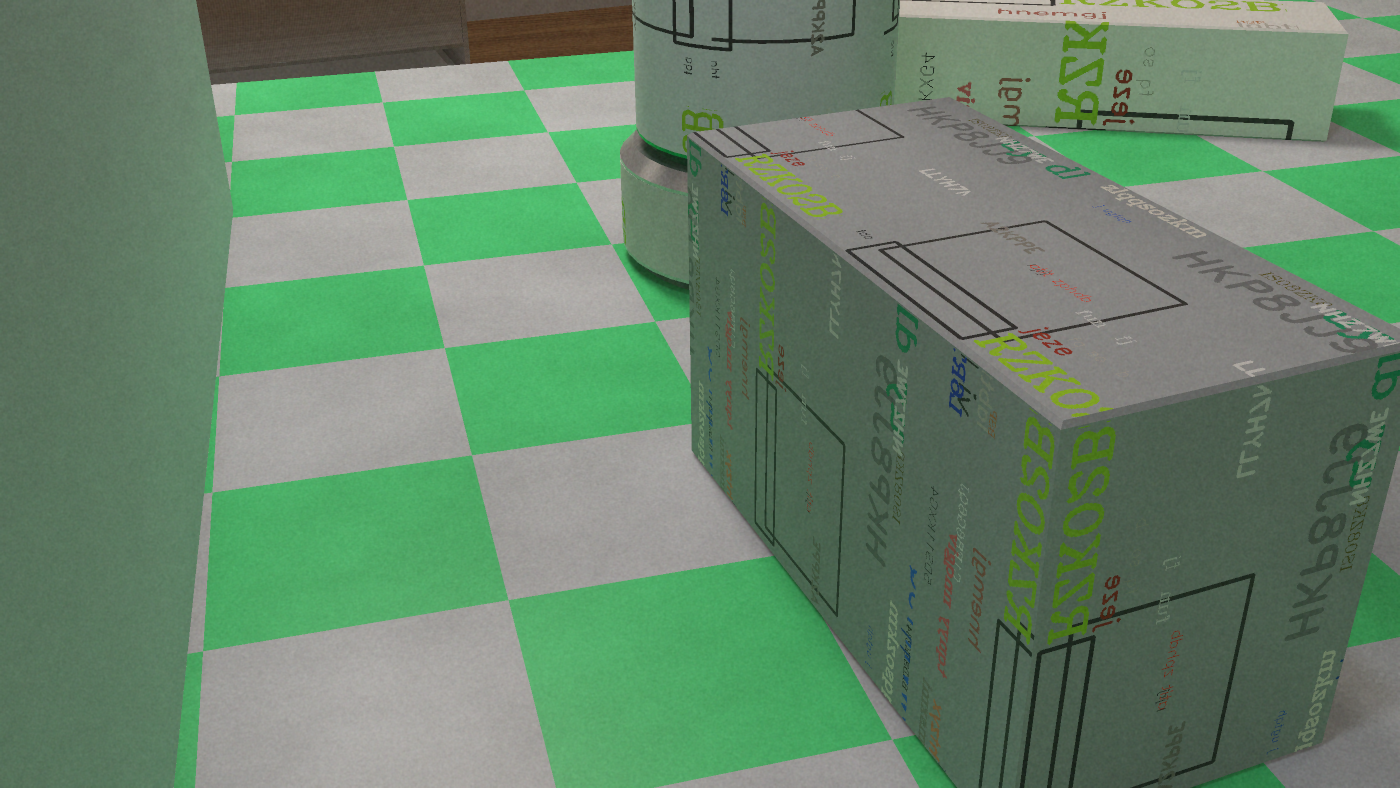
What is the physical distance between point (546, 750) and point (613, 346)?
0.499 ft

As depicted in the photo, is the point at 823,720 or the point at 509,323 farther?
the point at 509,323

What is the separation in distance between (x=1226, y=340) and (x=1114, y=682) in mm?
53

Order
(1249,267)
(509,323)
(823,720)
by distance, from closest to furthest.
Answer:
(1249,267), (823,720), (509,323)

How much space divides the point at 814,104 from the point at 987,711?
0.201 metres

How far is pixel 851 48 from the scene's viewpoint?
14.53 inches

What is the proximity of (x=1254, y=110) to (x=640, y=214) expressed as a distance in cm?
24.8

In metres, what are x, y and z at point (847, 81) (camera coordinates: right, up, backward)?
(0.039, 0.082, -0.373)

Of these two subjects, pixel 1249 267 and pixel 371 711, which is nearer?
pixel 1249 267

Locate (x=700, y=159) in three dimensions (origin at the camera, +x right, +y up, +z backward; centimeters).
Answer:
(0.0, 4.7, -28.3)

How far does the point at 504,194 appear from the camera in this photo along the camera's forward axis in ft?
1.551

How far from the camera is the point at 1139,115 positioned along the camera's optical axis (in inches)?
20.44

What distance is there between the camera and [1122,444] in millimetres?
187

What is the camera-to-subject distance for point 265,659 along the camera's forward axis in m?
0.261

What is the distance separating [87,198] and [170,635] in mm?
77

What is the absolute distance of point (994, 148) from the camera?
0.276m

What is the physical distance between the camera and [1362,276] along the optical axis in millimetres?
407

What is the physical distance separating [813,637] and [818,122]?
0.105 metres

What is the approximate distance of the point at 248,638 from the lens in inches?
10.47

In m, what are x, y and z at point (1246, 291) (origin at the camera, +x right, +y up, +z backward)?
(0.084, 0.016, -0.216)

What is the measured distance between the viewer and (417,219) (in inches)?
17.86

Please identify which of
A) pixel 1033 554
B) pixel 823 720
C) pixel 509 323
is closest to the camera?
pixel 1033 554
